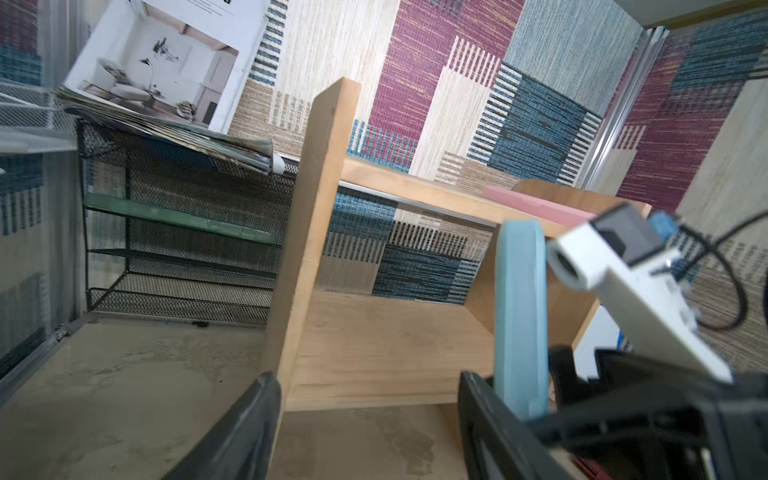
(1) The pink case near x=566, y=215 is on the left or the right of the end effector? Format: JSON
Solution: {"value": "right"}
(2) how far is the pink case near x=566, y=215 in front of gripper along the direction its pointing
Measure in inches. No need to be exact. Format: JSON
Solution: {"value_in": 9}
